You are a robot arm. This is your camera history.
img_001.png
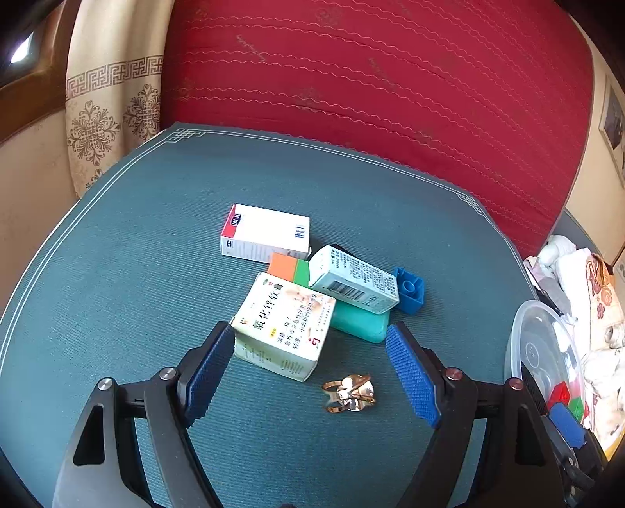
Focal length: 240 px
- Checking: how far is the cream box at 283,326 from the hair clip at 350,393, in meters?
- ~0.064 meters
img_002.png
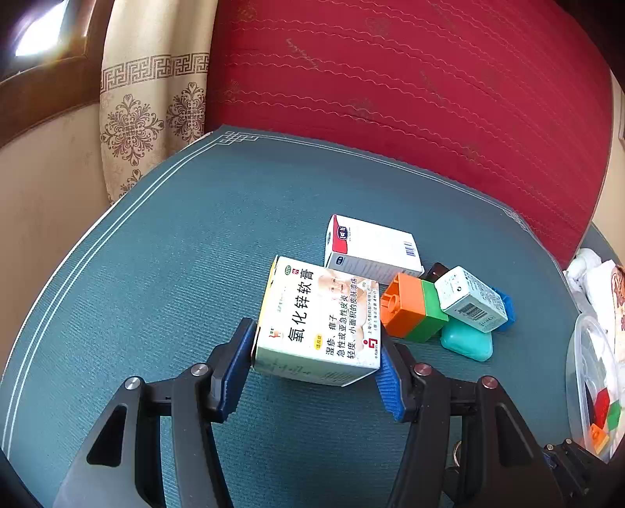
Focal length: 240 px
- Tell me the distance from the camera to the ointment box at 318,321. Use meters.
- Looks like 0.090 meters.
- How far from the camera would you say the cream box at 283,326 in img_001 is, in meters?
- Estimated at 0.123 meters.
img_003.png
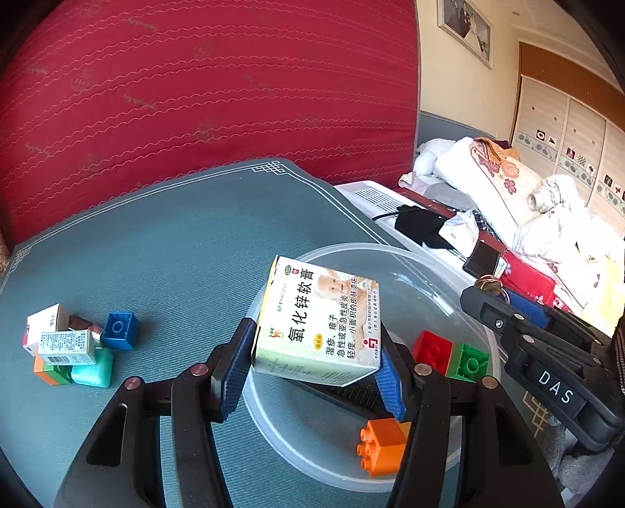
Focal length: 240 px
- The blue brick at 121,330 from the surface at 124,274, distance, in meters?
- Somewhere around 0.107 meters.
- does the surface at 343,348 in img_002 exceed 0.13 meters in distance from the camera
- No
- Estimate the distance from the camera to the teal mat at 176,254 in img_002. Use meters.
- Roughly 0.169 meters from the viewpoint.
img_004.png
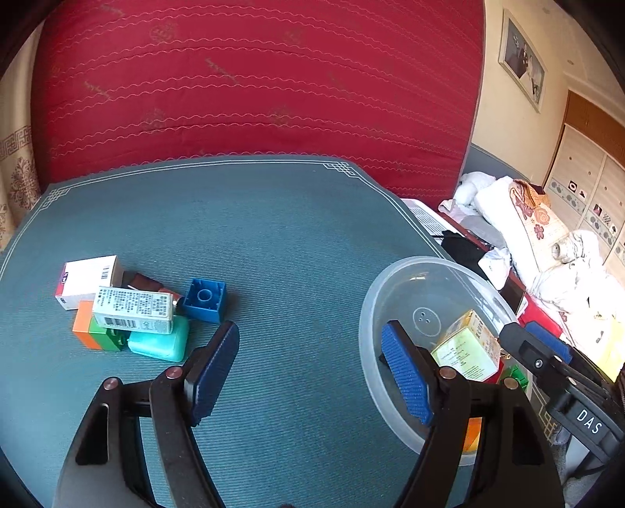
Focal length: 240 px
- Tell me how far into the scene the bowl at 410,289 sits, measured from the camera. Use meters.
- The bowl at 410,289 sits about 0.245 meters away.
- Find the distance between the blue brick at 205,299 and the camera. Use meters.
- Its depth is about 0.193 meters.
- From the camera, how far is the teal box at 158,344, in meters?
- Maybe 0.149 meters.
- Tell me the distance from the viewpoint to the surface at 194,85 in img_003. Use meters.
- I'd estimate 0.414 meters.
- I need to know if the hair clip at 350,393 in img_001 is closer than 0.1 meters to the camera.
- No
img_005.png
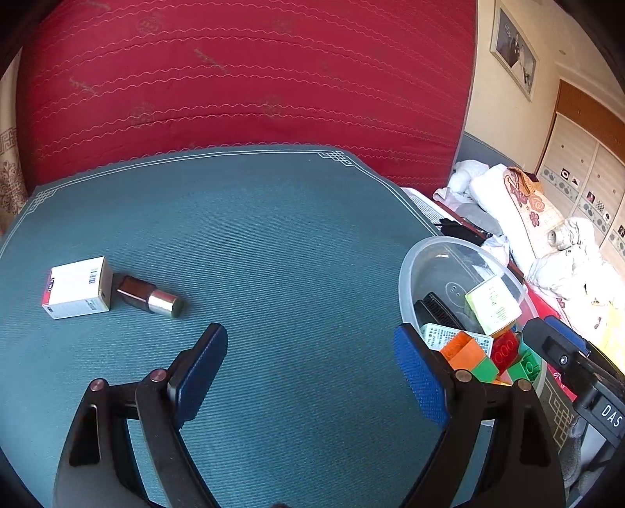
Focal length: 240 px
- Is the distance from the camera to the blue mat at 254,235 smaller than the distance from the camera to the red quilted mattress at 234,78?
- Yes
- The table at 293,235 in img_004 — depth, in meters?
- Somewhere near 0.301 meters.
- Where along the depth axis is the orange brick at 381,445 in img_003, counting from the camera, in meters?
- Somewhere near 0.105 meters.
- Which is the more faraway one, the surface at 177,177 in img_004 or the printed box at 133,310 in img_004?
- That would be the surface at 177,177 in img_004.
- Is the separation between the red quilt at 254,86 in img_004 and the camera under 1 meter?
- Yes
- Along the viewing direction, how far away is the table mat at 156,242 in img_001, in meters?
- 0.193 meters, roughly.
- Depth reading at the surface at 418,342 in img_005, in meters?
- Estimated at 0.091 meters.
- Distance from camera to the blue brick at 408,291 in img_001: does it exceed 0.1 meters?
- Yes
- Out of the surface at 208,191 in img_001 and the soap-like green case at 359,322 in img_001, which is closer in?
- The soap-like green case at 359,322 in img_001 is closer.
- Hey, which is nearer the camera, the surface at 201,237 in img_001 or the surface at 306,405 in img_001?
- The surface at 306,405 in img_001 is closer to the camera.
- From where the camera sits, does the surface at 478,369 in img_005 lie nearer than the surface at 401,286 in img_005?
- Yes
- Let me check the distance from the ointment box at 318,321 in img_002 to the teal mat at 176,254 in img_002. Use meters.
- Straight line: 0.136 meters.
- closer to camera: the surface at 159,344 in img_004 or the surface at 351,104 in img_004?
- Going with the surface at 159,344 in img_004.
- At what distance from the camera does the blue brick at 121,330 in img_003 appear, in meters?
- About 0.165 meters.
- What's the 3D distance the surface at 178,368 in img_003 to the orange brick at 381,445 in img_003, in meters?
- It comes to 0.168 meters.
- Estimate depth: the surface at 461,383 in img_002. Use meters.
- Roughly 0.068 meters from the viewpoint.
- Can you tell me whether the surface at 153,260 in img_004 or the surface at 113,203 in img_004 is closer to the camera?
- The surface at 153,260 in img_004.
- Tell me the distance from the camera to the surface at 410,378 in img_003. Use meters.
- Looks like 0.071 meters.
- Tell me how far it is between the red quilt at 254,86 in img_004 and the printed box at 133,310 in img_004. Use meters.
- Straight line: 0.545 meters.
